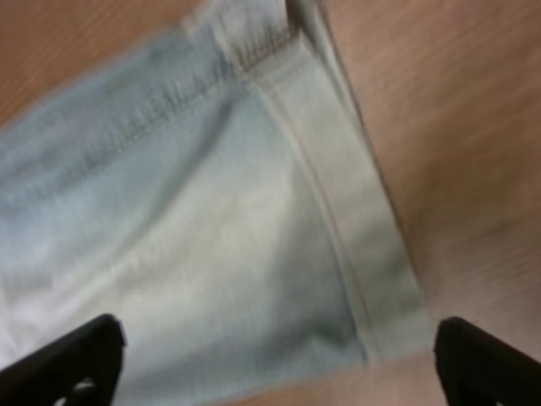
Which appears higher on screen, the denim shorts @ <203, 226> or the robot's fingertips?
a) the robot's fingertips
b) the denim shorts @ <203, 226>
b
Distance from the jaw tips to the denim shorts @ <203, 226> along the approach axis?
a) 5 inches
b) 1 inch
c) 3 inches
a
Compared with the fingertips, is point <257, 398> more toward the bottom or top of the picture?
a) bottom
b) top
a
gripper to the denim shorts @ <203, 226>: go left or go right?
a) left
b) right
a
